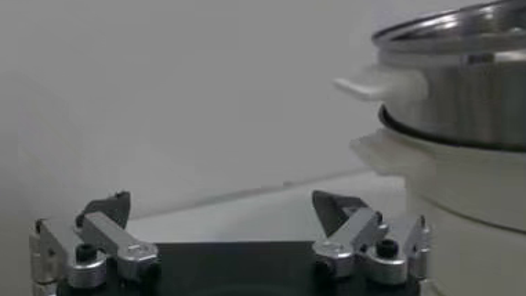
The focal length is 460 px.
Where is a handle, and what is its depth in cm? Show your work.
Pixel: (380, 83)
Opposite edges: (334, 81), (427, 85)
Span in pixels = √((427 - 334)² + (85 - 81)²) = 93 px
True span ≈ 7.1 cm
Distance from the camera = focal length · true span / span in pixels = 460 · 7.1 / 93 = 35.1 cm
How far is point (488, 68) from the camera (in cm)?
27.2
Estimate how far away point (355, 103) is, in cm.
66.5
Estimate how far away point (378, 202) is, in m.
0.571
